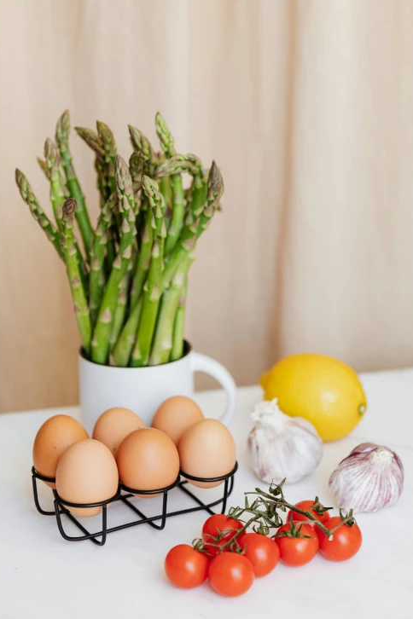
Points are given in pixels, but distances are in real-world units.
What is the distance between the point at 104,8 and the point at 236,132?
30cm

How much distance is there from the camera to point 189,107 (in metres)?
1.22

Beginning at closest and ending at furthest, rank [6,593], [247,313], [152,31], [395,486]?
1. [6,593]
2. [395,486]
3. [152,31]
4. [247,313]

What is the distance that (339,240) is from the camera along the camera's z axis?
50.0 inches

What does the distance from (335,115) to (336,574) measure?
798mm

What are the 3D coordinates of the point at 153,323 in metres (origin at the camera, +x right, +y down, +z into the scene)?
(-0.06, 0.02, 0.83)

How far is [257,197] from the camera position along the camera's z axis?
1281 millimetres

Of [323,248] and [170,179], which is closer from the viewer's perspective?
[170,179]

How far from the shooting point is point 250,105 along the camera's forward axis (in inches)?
48.6

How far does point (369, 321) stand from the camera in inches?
52.9

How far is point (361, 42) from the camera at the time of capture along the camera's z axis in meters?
1.20

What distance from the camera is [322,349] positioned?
4.26 ft

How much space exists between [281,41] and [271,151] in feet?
0.61

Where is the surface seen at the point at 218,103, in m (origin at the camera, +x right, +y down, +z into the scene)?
(0.02, -0.36, 1.23)

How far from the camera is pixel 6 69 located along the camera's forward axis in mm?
1130

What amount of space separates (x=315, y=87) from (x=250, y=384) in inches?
22.3

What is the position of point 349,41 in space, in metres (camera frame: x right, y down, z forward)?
(0.24, -0.45, 1.18)

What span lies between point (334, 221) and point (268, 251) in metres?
0.14

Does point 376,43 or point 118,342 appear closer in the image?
point 118,342

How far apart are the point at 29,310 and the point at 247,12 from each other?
640mm

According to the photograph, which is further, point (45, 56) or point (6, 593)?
point (45, 56)

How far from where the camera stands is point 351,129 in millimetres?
1234

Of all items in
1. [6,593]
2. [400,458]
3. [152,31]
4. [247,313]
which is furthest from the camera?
[247,313]
